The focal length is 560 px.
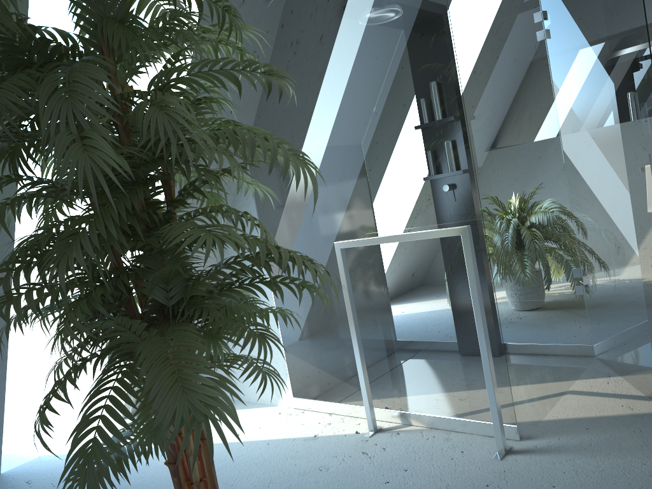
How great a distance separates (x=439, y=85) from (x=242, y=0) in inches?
36.4

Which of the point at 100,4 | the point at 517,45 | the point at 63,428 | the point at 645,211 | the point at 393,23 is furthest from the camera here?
the point at 63,428

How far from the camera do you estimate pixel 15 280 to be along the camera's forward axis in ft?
3.93

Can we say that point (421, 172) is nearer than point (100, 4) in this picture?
No

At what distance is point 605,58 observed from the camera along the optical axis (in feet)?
7.15

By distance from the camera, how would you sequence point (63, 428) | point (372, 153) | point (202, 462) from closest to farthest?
1. point (202, 462)
2. point (372, 153)
3. point (63, 428)

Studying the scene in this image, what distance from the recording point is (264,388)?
5.65 feet

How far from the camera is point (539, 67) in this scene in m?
2.85

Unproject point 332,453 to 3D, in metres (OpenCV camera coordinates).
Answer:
(0.03, 0.88, 2.37)

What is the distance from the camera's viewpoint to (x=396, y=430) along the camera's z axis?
97.4 inches

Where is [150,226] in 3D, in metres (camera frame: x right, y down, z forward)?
(-0.44, -0.04, 1.43)

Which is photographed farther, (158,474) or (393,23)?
(158,474)

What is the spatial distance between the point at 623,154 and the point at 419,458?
1.41m

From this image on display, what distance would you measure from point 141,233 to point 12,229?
45.9 inches

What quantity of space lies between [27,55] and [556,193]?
8.12ft

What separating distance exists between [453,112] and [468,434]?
1.29m

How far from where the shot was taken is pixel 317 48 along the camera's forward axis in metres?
2.47

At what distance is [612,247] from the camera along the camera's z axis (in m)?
2.43

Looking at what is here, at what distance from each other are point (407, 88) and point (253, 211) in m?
1.08

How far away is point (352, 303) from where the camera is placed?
8.03ft

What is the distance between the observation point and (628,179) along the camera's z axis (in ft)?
7.09

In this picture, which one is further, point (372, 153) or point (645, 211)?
point (372, 153)

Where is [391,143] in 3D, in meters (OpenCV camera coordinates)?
(0.27, -0.41, 2.31)
